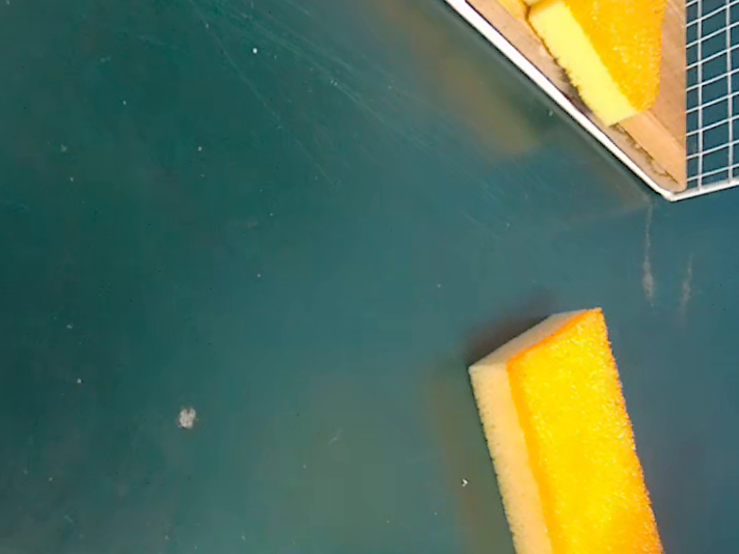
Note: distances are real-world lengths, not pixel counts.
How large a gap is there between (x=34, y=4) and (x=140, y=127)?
0.04 metres

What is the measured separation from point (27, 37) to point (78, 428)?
0.09 metres

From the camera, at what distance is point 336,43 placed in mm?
243

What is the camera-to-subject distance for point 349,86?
0.24 metres

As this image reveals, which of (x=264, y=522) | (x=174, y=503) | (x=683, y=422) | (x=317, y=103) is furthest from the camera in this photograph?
(x=683, y=422)

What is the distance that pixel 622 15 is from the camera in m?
0.33

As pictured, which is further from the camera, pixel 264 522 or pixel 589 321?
pixel 589 321

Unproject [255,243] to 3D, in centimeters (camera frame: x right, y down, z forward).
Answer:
(-3.4, -0.9, 20.4)

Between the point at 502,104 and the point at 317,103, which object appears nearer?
the point at 317,103

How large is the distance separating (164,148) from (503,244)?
16.3 cm

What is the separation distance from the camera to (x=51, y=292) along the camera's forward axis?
5.98 inches

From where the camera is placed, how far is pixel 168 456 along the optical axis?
17.2cm

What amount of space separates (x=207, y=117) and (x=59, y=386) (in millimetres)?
84

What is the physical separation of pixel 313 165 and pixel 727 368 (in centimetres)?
33.0

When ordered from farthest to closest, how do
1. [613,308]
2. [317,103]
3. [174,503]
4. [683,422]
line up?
[683,422] > [613,308] > [317,103] > [174,503]

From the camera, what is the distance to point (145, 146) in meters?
0.18

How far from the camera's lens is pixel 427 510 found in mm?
250

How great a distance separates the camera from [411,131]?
10.56 inches

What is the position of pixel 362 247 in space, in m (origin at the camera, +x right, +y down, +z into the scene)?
(-0.005, -0.009, 0.241)

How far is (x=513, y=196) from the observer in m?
0.32

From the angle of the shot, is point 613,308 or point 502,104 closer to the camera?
point 502,104

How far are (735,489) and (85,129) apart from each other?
0.42m

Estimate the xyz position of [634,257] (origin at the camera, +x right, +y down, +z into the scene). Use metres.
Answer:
(0.122, -0.008, 0.395)
